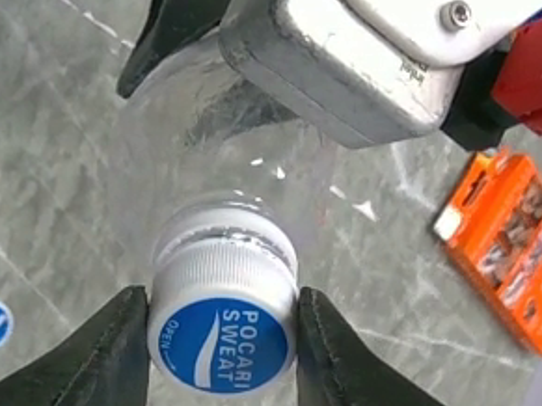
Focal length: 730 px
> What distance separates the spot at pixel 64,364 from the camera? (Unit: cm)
10.0 centimeters
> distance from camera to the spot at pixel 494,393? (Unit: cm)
66.9 centimeters
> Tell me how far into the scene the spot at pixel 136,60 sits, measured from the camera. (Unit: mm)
265 millimeters
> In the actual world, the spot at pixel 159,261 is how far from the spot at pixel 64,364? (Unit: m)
0.051 meters
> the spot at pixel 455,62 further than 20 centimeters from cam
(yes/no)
no
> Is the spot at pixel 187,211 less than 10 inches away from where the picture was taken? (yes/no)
yes
